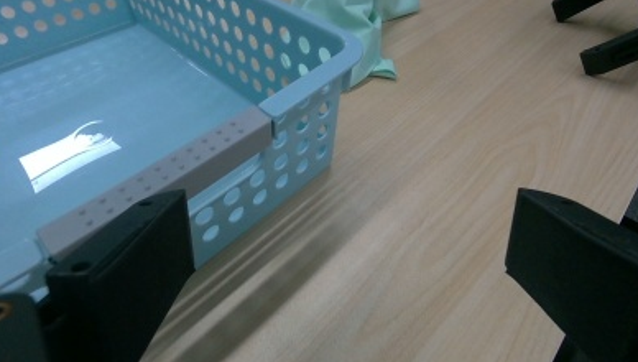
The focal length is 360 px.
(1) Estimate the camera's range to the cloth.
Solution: 0.275 metres
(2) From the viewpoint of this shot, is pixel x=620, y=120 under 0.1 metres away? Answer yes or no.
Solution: no
